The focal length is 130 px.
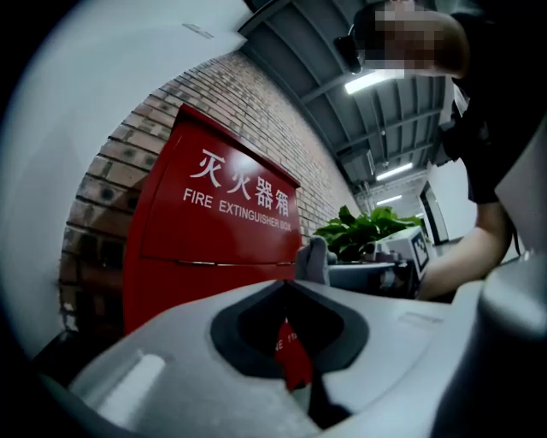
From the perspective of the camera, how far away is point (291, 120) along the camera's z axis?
1.24 meters

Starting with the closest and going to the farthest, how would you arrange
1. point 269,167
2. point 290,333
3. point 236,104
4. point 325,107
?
point 290,333, point 269,167, point 236,104, point 325,107

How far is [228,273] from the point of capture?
0.544 feet

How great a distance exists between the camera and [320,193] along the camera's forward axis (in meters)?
1.20

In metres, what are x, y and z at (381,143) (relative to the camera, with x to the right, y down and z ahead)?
(2.476, -1.784, 2.342)

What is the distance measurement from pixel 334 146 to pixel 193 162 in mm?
3254

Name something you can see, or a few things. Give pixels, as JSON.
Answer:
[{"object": "cloth", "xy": [312, 259]}]

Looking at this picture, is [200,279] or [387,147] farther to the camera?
[387,147]

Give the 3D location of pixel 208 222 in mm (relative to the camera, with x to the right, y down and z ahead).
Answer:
(-95, 7, 163)

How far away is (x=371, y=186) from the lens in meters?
3.64

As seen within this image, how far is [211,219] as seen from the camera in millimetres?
167

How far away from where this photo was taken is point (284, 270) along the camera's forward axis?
25.6cm

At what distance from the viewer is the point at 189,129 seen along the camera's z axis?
163mm

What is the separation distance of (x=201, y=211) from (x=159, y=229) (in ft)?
0.19

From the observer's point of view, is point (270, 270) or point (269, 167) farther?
point (269, 167)

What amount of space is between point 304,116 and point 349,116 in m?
0.93

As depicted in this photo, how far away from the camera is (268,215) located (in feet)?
0.86

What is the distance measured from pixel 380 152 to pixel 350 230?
363.9 centimetres
